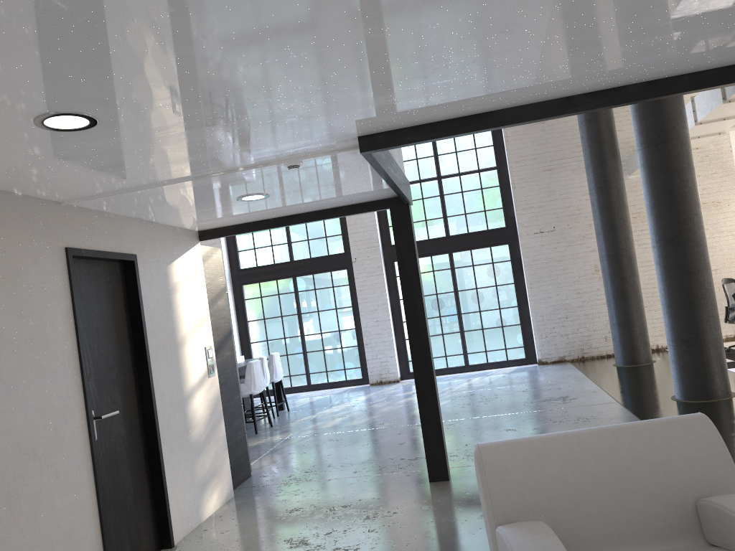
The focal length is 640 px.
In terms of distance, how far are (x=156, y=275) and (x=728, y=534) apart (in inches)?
151

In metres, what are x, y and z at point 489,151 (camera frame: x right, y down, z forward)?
(2.23, -2.45, 11.61)

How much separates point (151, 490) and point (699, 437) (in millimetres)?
3372

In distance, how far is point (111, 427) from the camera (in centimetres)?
396

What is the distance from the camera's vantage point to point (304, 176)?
12.9ft

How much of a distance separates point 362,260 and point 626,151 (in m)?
4.96

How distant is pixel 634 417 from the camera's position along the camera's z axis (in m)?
6.20

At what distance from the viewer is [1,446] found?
2994mm

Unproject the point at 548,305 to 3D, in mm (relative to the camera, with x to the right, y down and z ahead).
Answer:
(3147, 360, 11096)

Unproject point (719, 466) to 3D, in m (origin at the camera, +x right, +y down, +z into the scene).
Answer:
(1.39, 0.71, 2.51)

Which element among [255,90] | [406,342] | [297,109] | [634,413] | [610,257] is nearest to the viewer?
[255,90]

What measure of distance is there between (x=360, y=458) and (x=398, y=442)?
1.96ft

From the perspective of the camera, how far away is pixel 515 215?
11.3m

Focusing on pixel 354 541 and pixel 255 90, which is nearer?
pixel 255 90

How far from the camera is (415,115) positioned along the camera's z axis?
117 inches

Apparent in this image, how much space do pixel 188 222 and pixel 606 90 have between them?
3.26 meters

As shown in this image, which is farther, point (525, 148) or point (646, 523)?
point (525, 148)

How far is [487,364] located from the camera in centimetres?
1152

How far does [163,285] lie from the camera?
475 cm

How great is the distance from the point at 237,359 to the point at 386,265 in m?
3.56

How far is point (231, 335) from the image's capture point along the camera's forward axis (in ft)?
19.9

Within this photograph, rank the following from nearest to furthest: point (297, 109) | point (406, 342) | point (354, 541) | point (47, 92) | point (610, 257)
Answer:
point (47, 92), point (297, 109), point (354, 541), point (610, 257), point (406, 342)

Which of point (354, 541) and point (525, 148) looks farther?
point (525, 148)
